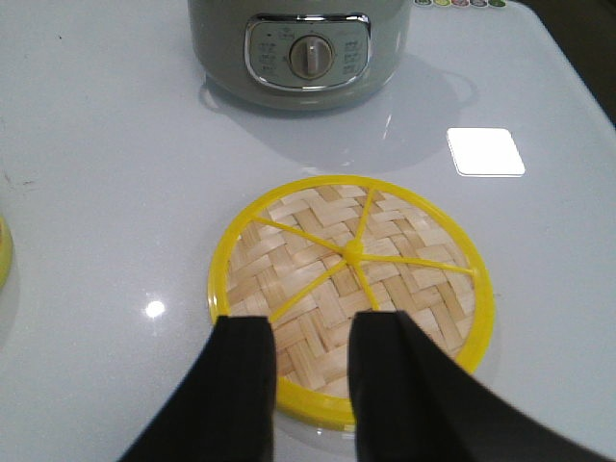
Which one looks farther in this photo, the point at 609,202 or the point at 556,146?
the point at 556,146

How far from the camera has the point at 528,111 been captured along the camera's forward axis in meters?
0.552

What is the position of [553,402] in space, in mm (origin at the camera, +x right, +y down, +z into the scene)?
(173, 127, 332)

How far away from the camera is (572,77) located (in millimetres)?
602

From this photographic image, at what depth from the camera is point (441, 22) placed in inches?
26.77

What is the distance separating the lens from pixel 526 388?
33.8 centimetres

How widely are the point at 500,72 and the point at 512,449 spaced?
0.618 m

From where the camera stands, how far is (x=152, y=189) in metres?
0.447

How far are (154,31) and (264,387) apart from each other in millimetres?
642

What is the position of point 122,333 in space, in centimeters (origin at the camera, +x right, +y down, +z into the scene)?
(-13.5, 8.4, 35.2)

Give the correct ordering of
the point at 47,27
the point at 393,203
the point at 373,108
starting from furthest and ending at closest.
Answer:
1. the point at 47,27
2. the point at 373,108
3. the point at 393,203

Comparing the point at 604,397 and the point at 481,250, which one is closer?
the point at 604,397

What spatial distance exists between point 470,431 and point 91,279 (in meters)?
0.368

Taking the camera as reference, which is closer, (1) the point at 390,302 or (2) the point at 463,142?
(1) the point at 390,302

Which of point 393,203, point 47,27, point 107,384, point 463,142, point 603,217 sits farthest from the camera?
point 47,27

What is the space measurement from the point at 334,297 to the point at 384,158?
204 mm

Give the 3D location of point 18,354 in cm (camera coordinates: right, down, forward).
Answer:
(-20.3, 9.5, 33.8)

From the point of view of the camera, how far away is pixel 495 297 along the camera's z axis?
0.386m

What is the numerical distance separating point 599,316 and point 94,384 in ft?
1.253

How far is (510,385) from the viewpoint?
1.112 ft

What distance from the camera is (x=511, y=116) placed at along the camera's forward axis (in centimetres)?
54.4

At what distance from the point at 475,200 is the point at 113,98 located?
40.4cm

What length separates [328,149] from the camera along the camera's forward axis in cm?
49.5
